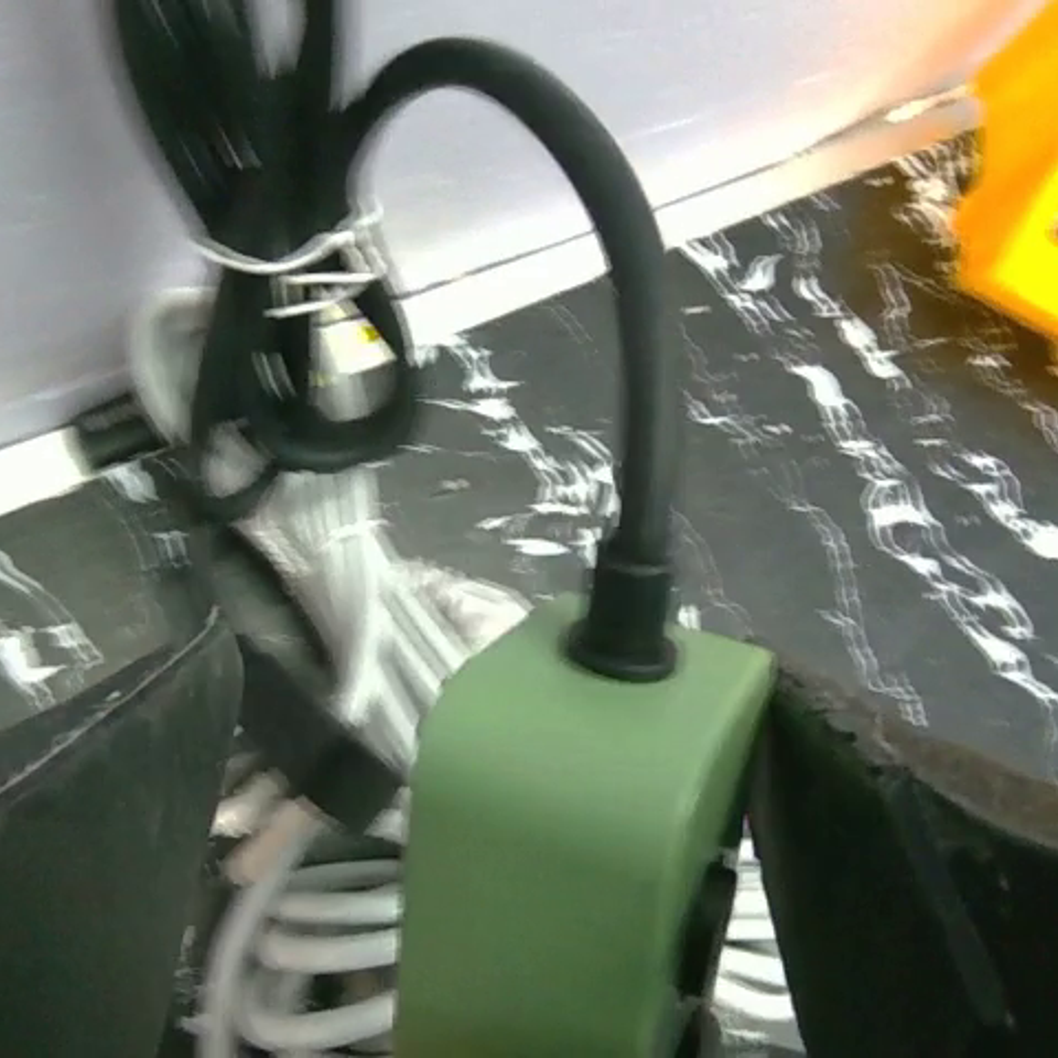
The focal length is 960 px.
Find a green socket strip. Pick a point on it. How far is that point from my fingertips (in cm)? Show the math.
Where the fingertips would meet: at (474, 652), depth ≈ 14.9 cm
Green socket strip: at (580, 770), depth ≈ 9.5 cm
Forward = object depth - fingertip depth = 9.5 - 14.9 = -5.4 cm
Right of the fingertips ≈ 1.1 cm
Down from the fingertips ≈ 0.5 cm
Straight-line distance = sqrt(forward^2 + right^2 + down^2) = sqrt((-5.4)^2 + 1.1^2 + 0.5^2) = 5.5 cm
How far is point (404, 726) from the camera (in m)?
0.232
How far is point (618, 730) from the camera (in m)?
0.099
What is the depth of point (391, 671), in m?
0.234
